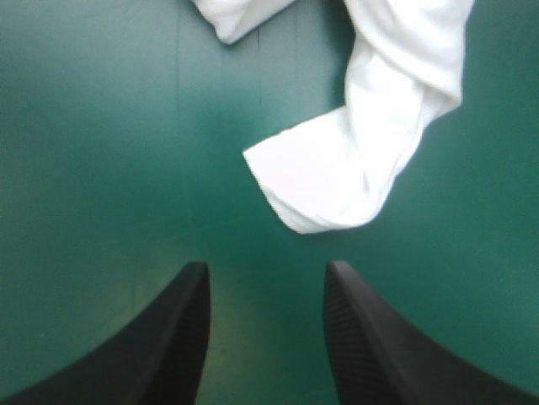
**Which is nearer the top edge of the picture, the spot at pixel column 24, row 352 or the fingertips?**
The fingertips are closer to the top edge than the spot at pixel column 24, row 352.

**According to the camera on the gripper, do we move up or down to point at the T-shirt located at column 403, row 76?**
It's up.

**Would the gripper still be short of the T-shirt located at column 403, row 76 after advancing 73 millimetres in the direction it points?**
No.

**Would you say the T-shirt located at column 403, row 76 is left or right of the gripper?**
From what I can see, right.

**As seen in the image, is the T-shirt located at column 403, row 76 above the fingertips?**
Yes.

